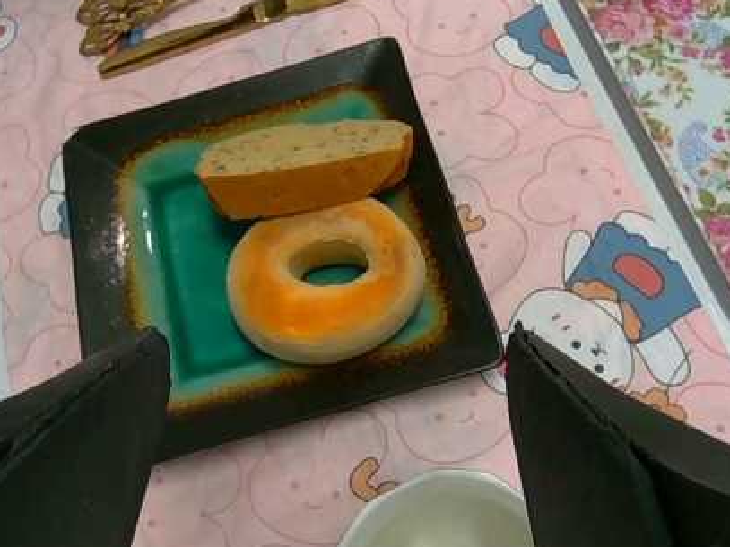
Q1. Out of the plate near x=153, y=244 and the slice, which is bigger in real life?
A1. the plate

Q2. The plate near x=153, y=244 doesn't move. Which way, right or left, does the slice need to travel in the image to reach it?
A2. left

